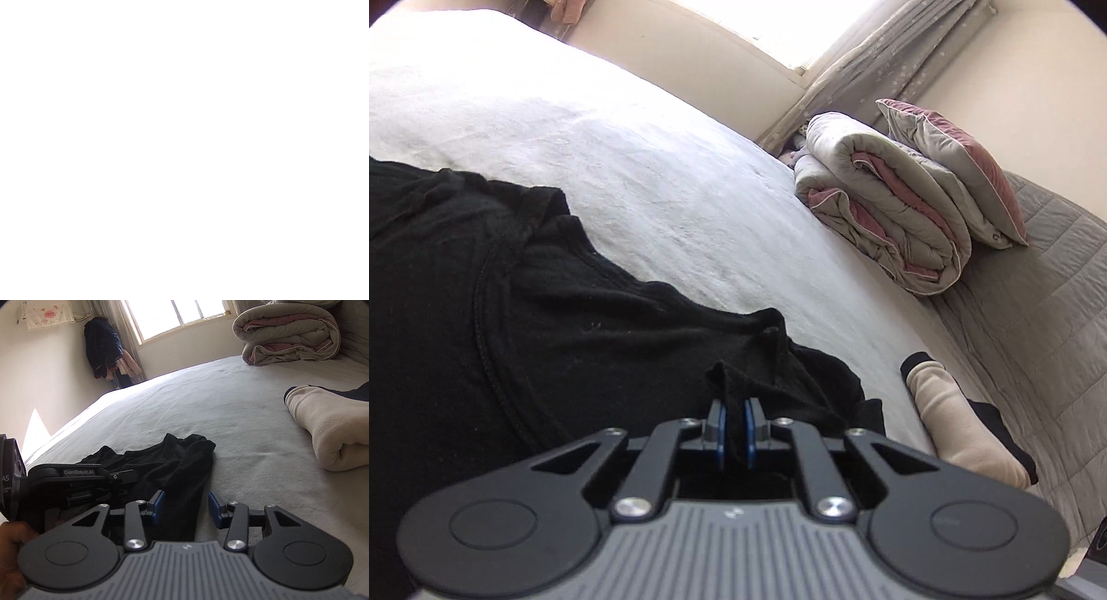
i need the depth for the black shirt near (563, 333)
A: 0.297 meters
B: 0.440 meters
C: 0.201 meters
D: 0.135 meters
D: 0.135 meters
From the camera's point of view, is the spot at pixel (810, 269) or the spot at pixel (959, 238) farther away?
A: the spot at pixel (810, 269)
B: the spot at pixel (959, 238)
B: the spot at pixel (959, 238)
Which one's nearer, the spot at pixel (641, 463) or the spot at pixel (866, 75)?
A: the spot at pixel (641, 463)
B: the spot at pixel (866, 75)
A: the spot at pixel (641, 463)
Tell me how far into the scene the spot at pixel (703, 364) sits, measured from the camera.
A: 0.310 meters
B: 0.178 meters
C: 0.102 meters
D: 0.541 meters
B: 0.178 meters
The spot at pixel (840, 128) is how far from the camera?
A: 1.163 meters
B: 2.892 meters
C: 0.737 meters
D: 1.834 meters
C: 0.737 meters
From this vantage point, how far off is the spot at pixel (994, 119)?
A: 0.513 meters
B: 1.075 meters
B: 1.075 meters
